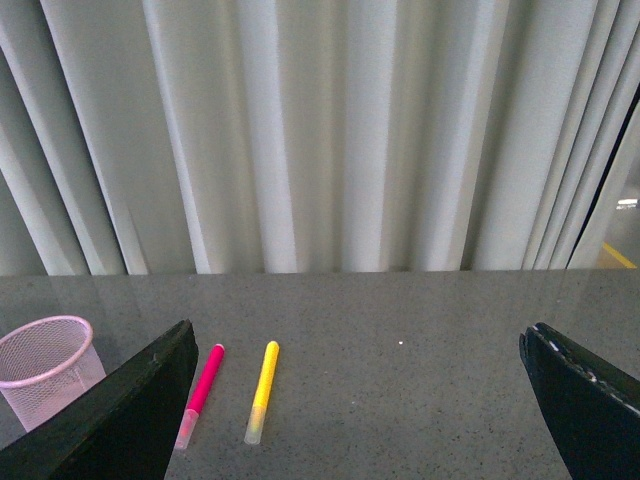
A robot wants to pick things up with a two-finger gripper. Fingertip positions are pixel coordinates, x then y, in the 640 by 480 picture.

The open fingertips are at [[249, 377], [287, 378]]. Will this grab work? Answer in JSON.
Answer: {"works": true}

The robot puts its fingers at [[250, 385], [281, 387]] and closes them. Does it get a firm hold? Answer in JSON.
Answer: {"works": true}

